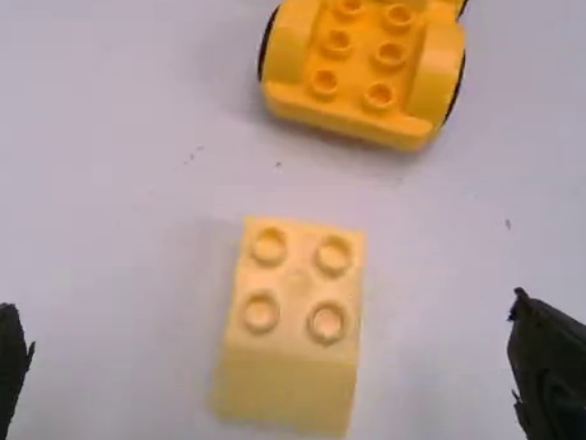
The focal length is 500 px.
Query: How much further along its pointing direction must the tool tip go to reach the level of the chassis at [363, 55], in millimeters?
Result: 81 mm
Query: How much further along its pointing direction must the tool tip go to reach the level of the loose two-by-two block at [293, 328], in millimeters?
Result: 17 mm
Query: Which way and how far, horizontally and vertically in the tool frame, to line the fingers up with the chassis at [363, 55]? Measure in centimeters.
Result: right 3.0 cm, up 3.1 cm
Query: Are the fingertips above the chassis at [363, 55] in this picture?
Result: no
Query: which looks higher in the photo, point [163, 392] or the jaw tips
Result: the jaw tips
